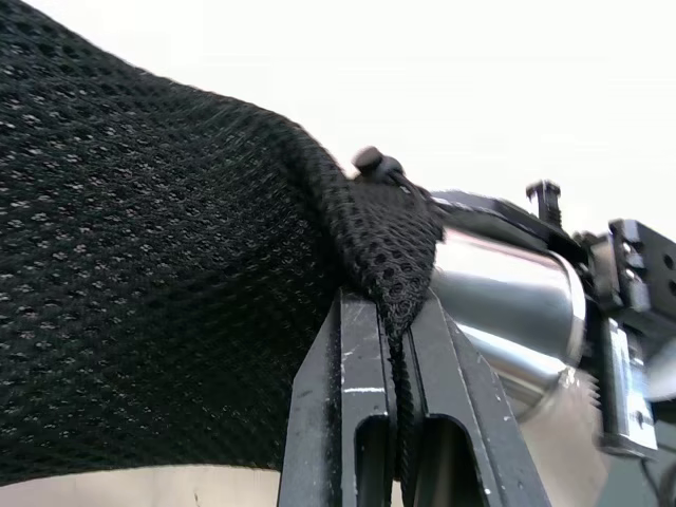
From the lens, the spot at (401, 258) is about 76 millimeters away.
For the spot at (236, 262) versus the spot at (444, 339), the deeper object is the spot at (236, 262).
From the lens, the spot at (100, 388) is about 79 millimeters away.
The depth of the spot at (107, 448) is 83 millimeters.
